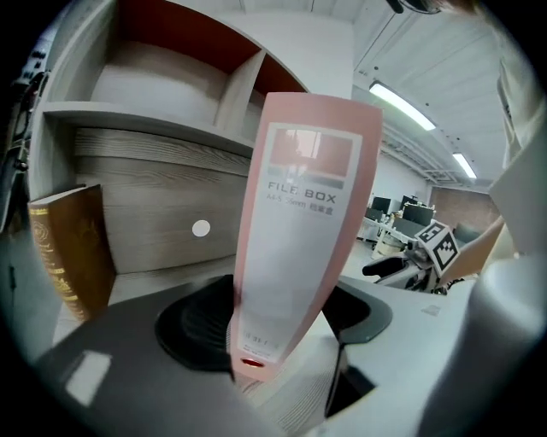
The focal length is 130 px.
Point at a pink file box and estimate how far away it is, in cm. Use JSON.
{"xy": [299, 197], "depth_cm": 6.8}
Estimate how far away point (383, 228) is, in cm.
229.3
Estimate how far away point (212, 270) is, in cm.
35.6
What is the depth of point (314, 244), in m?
0.073
